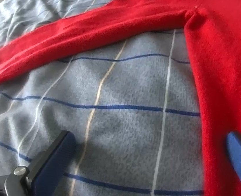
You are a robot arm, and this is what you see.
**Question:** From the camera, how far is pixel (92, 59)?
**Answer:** approximately 16.4 cm

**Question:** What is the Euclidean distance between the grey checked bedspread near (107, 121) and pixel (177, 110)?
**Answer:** approximately 4.6 cm

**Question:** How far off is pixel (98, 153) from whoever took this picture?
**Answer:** approximately 10.8 cm

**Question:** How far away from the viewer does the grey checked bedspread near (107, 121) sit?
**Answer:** approximately 11.9 cm

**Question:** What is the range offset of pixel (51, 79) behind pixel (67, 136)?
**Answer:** approximately 5.4 cm

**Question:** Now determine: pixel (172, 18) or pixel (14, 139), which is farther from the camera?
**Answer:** pixel (172, 18)

